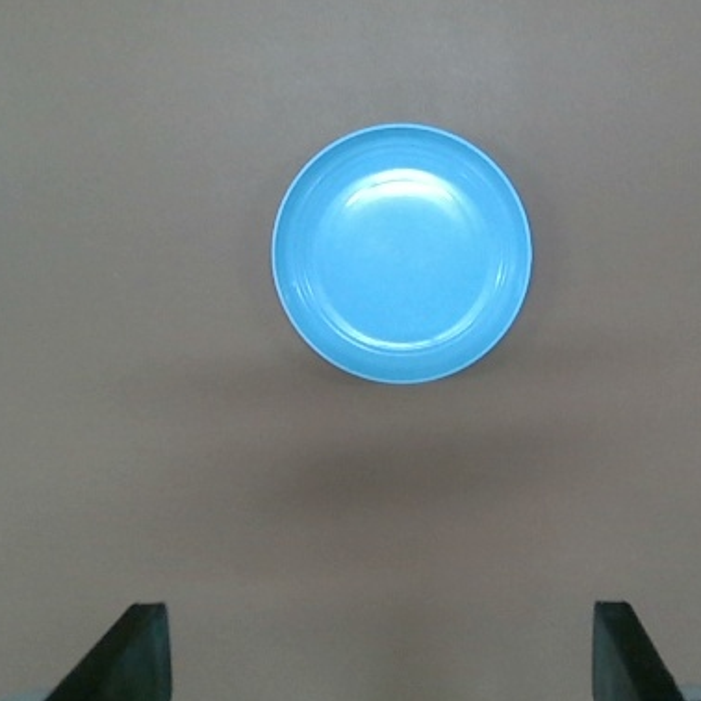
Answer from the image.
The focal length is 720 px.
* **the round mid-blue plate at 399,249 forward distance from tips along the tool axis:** 0.410 m
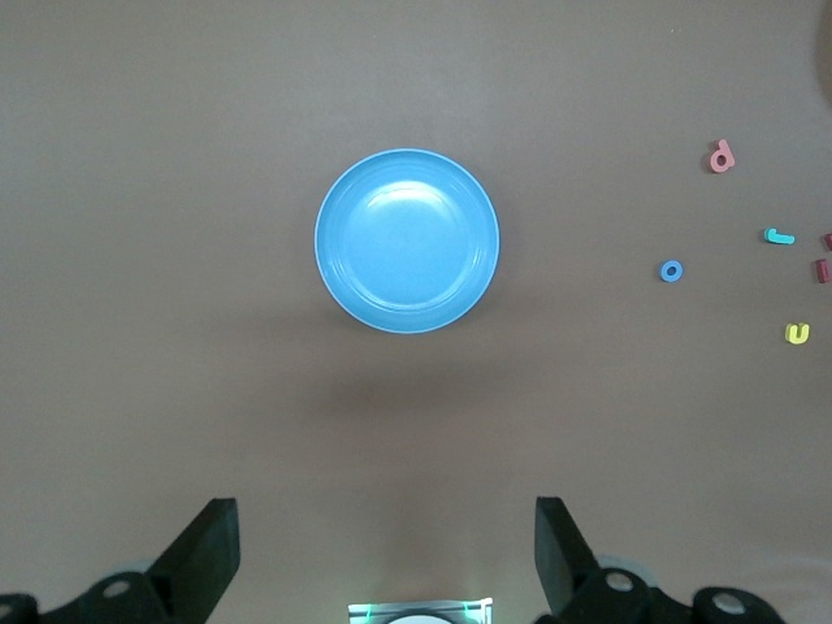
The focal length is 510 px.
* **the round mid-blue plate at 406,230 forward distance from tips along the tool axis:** 0.401 m
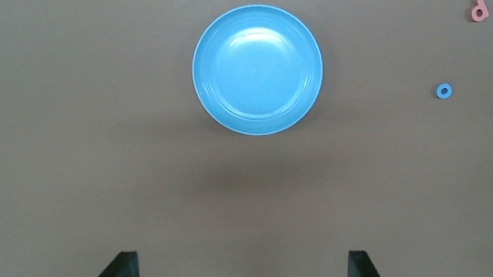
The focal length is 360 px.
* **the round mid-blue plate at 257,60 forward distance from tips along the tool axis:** 0.401 m
